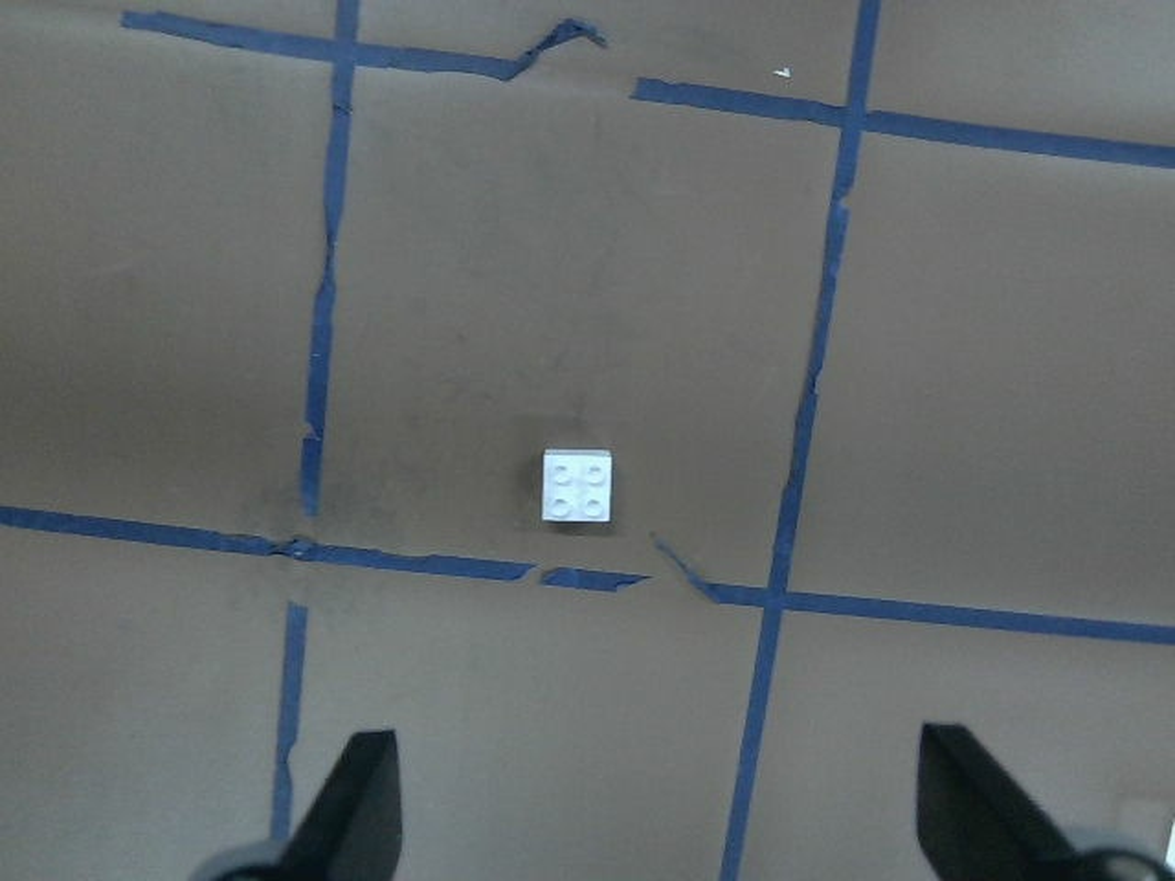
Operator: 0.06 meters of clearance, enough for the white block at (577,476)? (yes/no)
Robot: yes
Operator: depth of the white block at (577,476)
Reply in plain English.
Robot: The white block at (577,476) has a depth from the camera of 39.7 centimeters.
